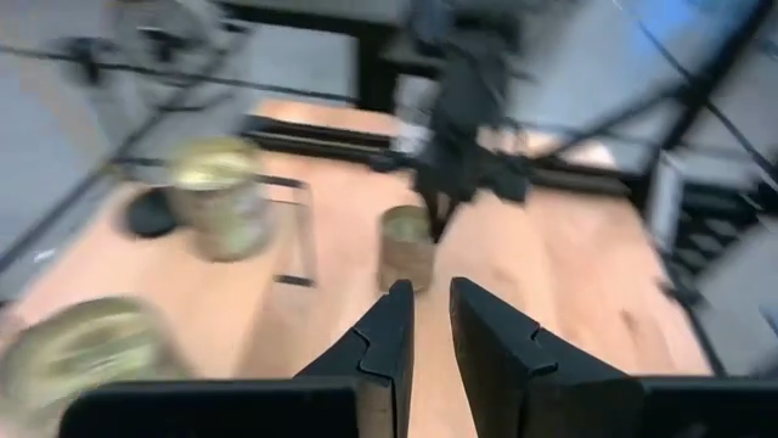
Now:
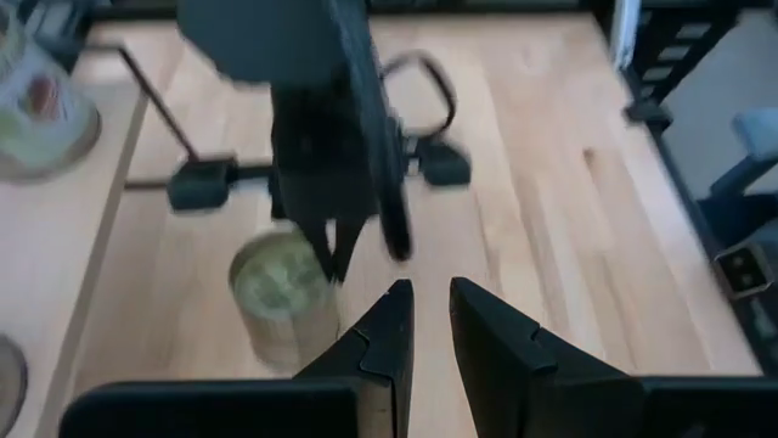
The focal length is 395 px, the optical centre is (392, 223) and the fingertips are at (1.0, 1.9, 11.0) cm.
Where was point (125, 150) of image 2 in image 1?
[279, 255]
